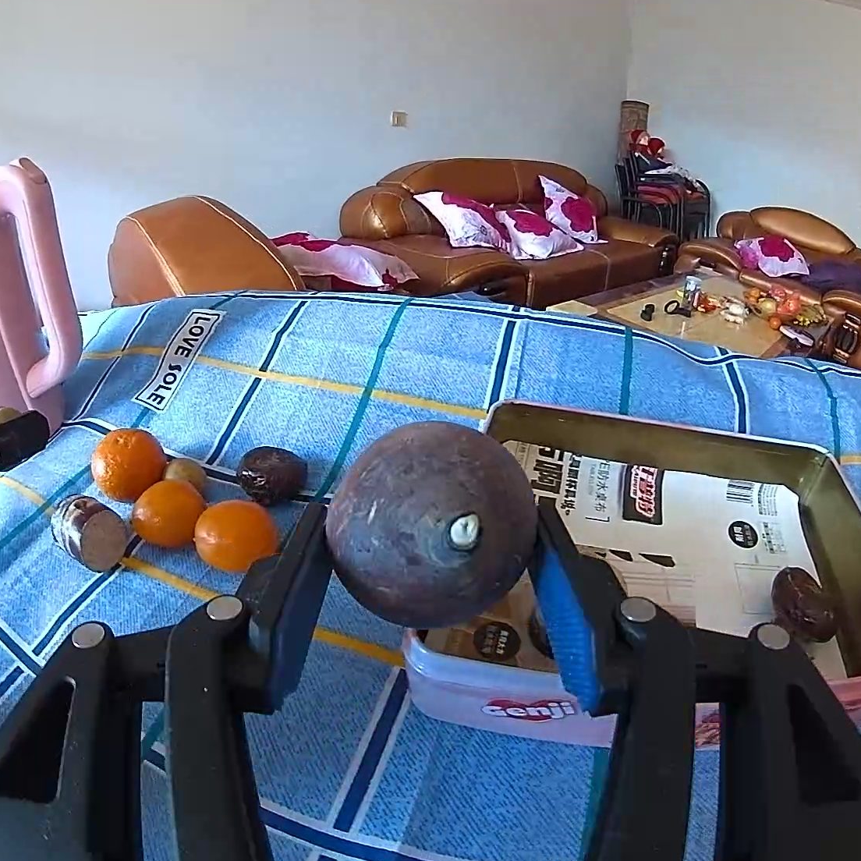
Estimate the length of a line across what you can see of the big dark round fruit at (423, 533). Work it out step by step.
Real span ≈ 4.6 cm
Edges: (357, 600), (506, 450)
Apparent span = √((506 - 357)² + (600 - 450)²) = 211 px
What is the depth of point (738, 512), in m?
0.22
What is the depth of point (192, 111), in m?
1.72
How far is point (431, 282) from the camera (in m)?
1.83
